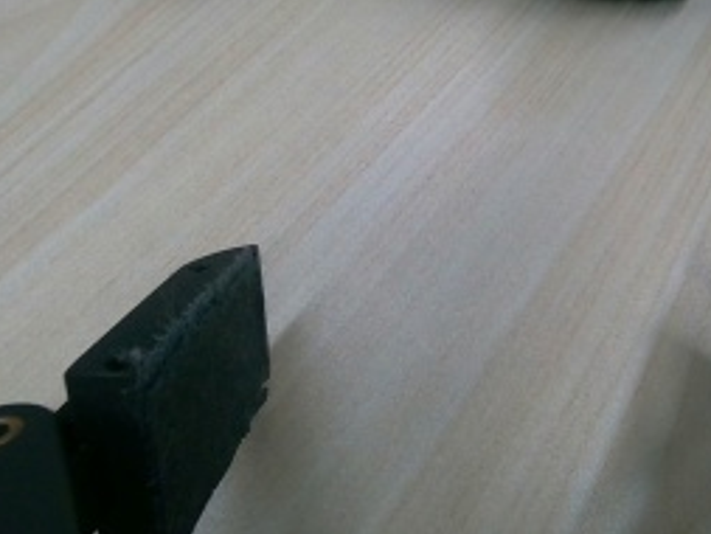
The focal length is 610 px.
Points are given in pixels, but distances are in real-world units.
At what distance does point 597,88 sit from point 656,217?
1.34 inches

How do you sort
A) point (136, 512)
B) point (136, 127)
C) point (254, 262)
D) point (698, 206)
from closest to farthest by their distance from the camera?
1. point (136, 512)
2. point (254, 262)
3. point (698, 206)
4. point (136, 127)

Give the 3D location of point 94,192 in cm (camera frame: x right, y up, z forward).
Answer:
(-5.1, 1.5, 13.0)

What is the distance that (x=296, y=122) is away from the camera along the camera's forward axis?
13.2 centimetres

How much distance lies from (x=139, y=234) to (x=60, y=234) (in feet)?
0.050

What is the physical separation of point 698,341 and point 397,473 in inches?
2.22

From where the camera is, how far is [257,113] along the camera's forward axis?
0.441ft

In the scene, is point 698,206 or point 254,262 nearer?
point 254,262

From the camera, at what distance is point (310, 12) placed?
0.147 metres

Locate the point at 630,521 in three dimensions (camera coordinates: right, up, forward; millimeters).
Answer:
(42, -39, 90)

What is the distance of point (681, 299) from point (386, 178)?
0.200 ft

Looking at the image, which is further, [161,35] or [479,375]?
[161,35]

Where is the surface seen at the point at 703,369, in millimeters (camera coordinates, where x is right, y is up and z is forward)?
(60, -18, 98)

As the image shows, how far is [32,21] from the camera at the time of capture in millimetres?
155

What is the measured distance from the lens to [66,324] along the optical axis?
0.118 meters

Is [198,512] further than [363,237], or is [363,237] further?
[363,237]

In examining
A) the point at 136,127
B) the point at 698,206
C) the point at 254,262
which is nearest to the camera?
the point at 254,262

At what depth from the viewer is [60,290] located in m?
0.121

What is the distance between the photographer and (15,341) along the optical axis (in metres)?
0.118

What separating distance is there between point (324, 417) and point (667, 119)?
3.63 inches

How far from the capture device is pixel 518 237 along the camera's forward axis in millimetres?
113

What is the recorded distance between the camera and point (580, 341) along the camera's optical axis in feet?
0.338

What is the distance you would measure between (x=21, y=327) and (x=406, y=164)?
0.076 m
